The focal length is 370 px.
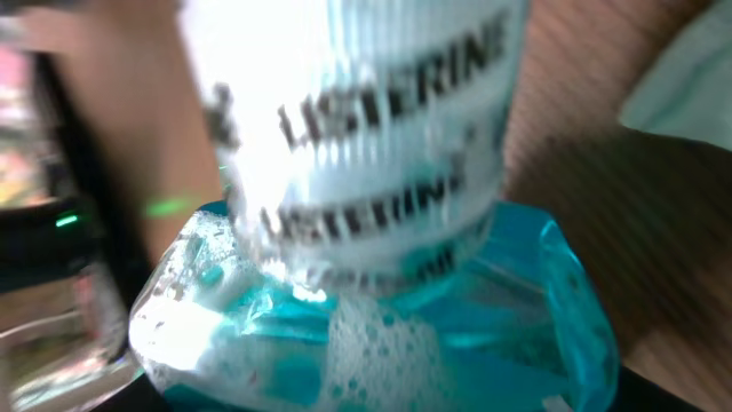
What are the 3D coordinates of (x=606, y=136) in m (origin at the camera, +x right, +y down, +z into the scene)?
(0.063, -0.018, 0.095)

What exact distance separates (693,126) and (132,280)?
33.7 cm

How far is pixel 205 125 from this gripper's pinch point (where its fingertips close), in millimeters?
172

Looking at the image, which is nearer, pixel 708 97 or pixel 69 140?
pixel 708 97

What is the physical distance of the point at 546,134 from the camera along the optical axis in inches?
4.11

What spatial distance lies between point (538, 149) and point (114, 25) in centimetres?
32.0

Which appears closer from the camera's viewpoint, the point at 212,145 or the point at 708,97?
the point at 708,97

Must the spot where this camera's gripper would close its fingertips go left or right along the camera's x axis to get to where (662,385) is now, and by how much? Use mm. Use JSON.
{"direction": "right", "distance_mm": 77}

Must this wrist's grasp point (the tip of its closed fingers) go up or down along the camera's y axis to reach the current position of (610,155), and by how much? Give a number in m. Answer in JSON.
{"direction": "up", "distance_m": 0.048}

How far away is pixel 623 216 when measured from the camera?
3.76 inches

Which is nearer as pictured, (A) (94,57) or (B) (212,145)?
(B) (212,145)

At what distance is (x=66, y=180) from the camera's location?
0.318 metres

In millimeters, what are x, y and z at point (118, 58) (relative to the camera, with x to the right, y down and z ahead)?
(-189, -112, 284)

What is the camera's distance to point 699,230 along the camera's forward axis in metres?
0.086

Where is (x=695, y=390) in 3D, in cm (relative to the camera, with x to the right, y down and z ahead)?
(8.2, 4.6, 9.1)

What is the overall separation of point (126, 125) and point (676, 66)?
0.331 metres

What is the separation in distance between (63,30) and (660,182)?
1.574 ft

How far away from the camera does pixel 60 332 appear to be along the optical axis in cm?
111.7

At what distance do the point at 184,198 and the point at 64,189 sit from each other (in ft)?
0.528

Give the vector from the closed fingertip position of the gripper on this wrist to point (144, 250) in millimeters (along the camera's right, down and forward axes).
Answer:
(-176, 2, 202)

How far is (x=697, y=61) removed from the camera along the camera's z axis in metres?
0.083

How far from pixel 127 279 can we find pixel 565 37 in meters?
0.322

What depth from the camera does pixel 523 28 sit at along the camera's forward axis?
0.103 m

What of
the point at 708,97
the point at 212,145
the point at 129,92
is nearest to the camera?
the point at 708,97

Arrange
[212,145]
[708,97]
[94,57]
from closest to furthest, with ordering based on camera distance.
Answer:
[708,97]
[212,145]
[94,57]

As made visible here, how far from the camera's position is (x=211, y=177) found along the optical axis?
8.65 inches

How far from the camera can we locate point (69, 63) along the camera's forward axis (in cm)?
35.9
